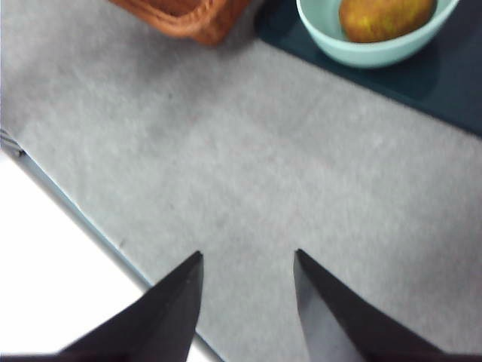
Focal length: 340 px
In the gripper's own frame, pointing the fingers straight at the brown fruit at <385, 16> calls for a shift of 107 mm to the right and 94 mm up.
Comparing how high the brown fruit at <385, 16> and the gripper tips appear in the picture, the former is higher.
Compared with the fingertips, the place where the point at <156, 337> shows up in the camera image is lower.
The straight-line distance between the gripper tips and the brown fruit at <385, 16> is 235 mm.
